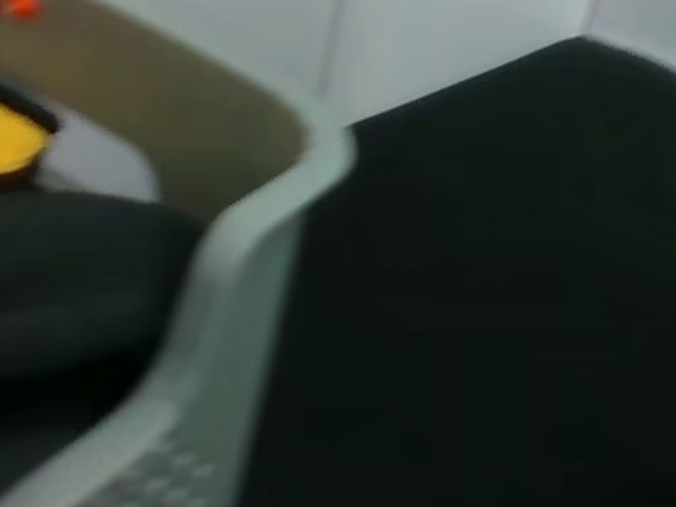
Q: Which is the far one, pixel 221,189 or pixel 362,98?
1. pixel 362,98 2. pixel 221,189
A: 1.
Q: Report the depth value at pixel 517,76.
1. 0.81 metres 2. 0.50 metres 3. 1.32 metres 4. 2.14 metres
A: 1.
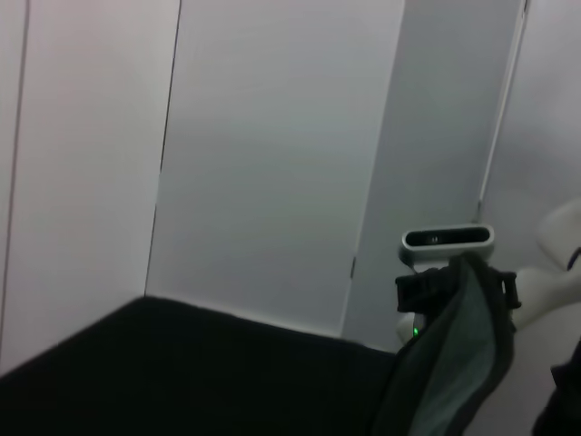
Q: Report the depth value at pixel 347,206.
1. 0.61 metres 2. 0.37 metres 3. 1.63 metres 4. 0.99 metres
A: 4.
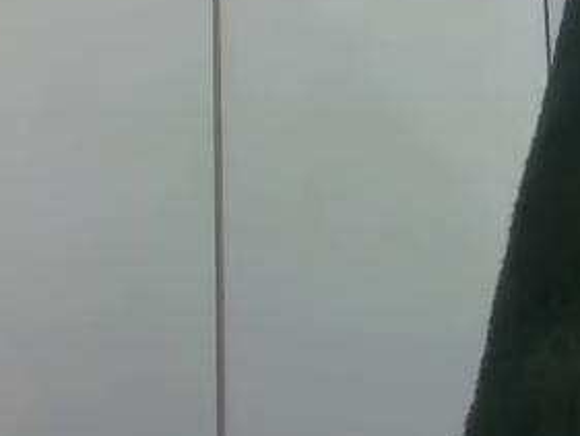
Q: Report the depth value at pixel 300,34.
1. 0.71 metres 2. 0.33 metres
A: 1.
